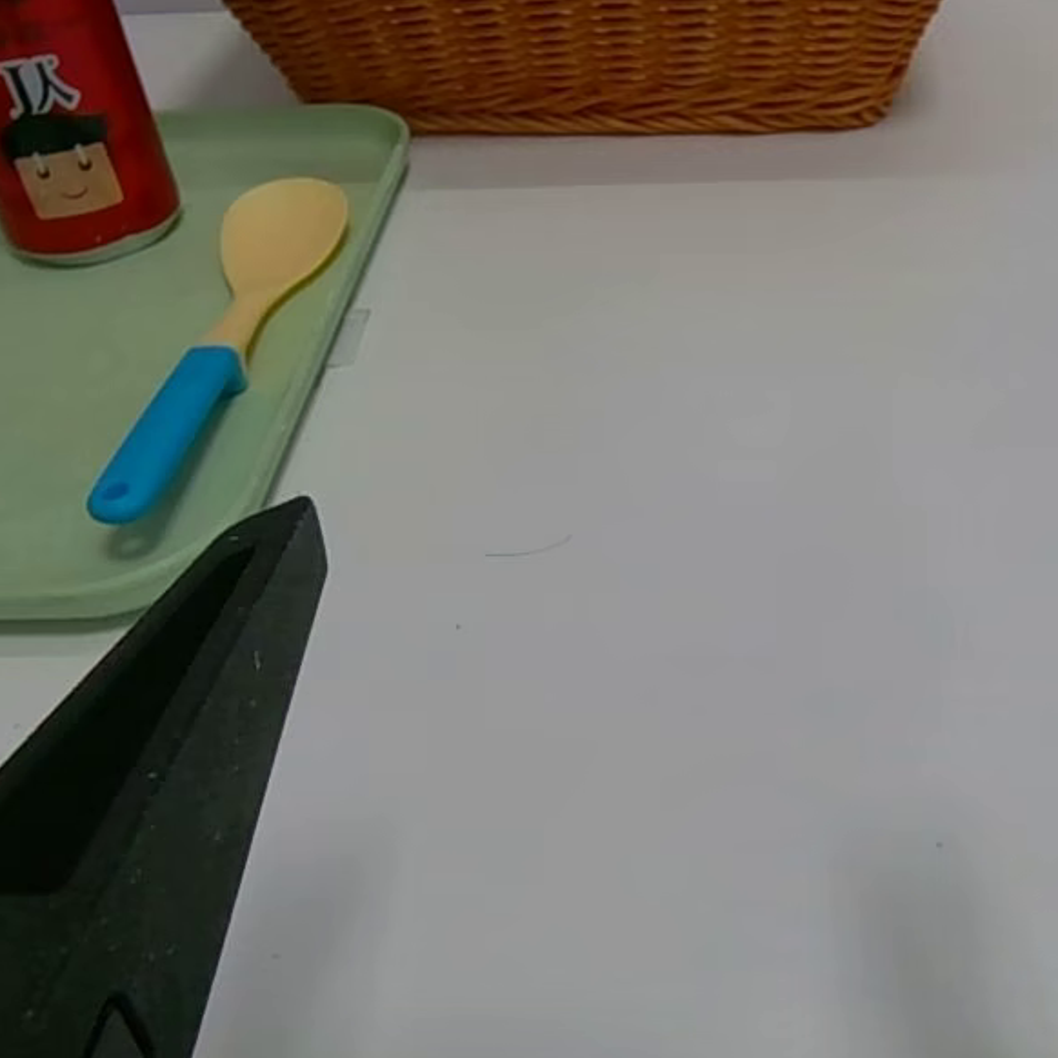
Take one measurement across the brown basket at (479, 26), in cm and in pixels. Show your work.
Real size ≈ 23.9 cm
Edge pixels: (246, 28), (924, 28)
Size in pixels = 924 − 246 = 678 px
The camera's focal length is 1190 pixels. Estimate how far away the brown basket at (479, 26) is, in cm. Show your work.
Distance from the camera = focal length × real size / size in pixels = 1190 × 23.9 / 678 = 41.9 cm
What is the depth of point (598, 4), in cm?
40.0
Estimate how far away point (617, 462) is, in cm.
28.8
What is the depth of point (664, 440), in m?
0.29
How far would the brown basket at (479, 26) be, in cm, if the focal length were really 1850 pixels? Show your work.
Distance from the camera = focal length × real size / size in pixels = 1850 × 23.9 / 678 = 65.2 cm
